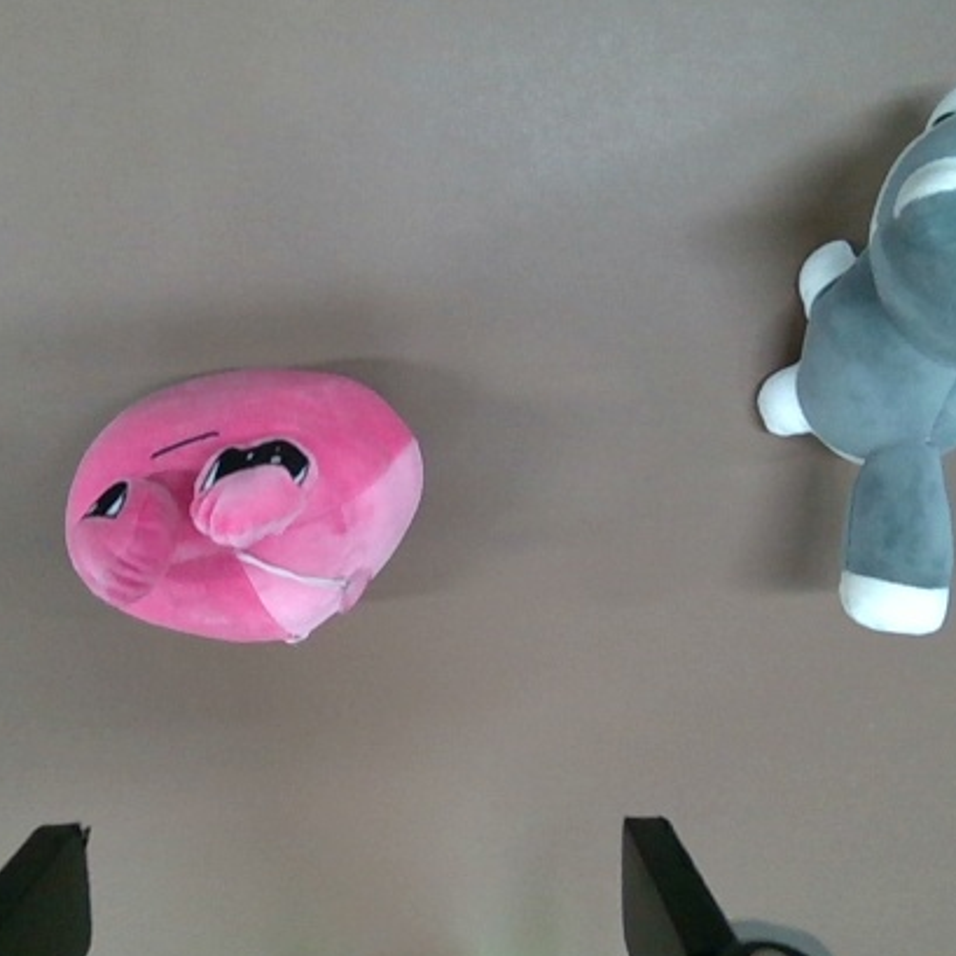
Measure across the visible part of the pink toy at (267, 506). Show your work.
Physical size: about 17.2 cm
Opposite edges: (68, 506), (414, 506)
Size in the image = 414 - 68 = 346 px
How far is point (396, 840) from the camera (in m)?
0.645
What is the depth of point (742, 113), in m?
0.488
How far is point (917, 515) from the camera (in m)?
0.450
